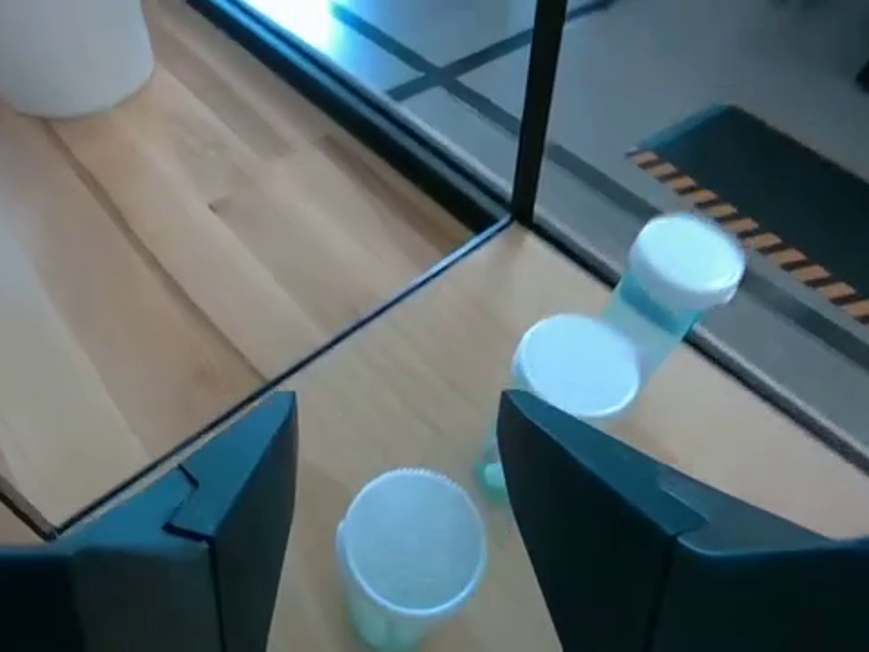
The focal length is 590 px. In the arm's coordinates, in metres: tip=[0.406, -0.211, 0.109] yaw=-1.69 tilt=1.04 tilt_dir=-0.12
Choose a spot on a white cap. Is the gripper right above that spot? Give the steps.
White cap: at (688, 261)
Where the gripper would land: (410, 473)
Gap right in the picture ≈ 0.072 m
Gap up in the picture ≈ 0.054 m
Picture right, in the arm's axes = (cos(yaw), sin(yaw)) = (cos(-1.69), sin(-1.69)) = (-0.119, -0.993)
Picture up, in the arm's axes = (-sin(yaw), cos(yaw)) = (0.993, -0.119)
Move = gap right × picture right + gap up × picture up = 0.072 × (-0.119, -0.993) + 0.054 × (0.993, -0.119) = (0.045, -0.078) m
Goal = tip + move = (0.406, -0.211) + (0.045, -0.078) = (0.451, -0.289) m
Distance to move = √(0.045² + (-0.078)²) = 0.090 m
Lined up (within 0.02 m)? 0.090 ≥ 0.02, so no
